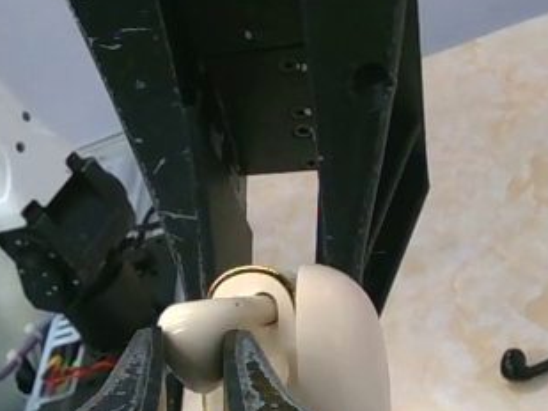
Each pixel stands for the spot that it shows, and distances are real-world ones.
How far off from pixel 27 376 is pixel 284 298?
1.623ft

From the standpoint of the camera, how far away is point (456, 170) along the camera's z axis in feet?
1.93

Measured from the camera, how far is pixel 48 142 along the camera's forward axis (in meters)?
0.48

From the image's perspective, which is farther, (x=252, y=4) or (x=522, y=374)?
(x=522, y=374)

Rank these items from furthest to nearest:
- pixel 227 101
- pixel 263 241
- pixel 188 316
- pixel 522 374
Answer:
pixel 263 241 → pixel 522 374 → pixel 227 101 → pixel 188 316

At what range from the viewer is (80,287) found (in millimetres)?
507

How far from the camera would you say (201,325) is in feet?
0.47

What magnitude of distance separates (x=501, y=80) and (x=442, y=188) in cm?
13.1

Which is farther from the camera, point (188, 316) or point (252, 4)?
point (252, 4)

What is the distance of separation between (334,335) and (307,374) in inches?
0.43

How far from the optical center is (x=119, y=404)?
100mm

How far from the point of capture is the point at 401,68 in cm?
18.2

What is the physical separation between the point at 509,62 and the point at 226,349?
58.1cm

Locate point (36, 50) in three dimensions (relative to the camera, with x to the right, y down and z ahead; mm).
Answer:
(-245, -159, 780)

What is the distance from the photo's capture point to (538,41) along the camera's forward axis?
669mm

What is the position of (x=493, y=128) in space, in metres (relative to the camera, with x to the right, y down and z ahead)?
(0.168, -0.059, 0.605)

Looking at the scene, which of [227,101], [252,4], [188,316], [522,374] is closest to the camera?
[188,316]

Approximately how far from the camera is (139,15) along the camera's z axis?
0.520 feet

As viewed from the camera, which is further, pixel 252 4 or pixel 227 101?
pixel 227 101

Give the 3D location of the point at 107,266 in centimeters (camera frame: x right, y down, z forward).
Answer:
(-11.6, 4.3, 52.5)

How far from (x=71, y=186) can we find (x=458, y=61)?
1.222ft

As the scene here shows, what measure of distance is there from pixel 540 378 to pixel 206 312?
33.4 centimetres

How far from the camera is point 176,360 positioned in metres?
0.14
